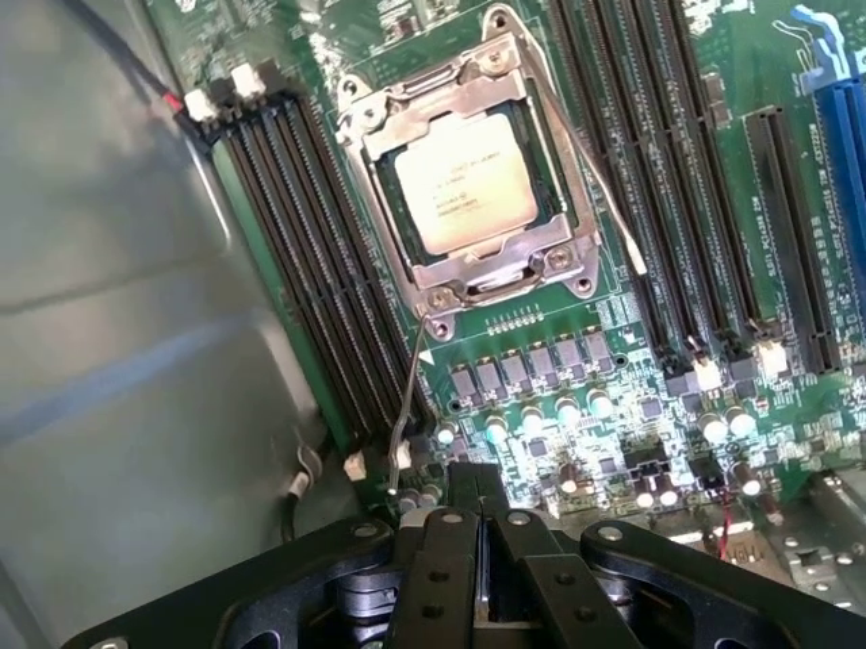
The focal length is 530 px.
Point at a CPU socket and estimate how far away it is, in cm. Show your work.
Location: (464, 158)
Edge pixels: (372, 217), (573, 139)
Span in pixels = sqrt((573 - 372)**2 + (217 - 139)**2) = 216 px
True span ~ 7.7 cm
Distance from the camera = focal length * true span / span in pixels = 530 * 7.7 / 216 = 18.9 cm
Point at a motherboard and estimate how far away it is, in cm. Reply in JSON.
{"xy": [590, 203], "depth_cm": 18.6}
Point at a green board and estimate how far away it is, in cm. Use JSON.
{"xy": [809, 415], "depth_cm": 19.3}
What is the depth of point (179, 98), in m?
0.20
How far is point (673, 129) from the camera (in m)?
0.17
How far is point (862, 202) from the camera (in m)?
0.16
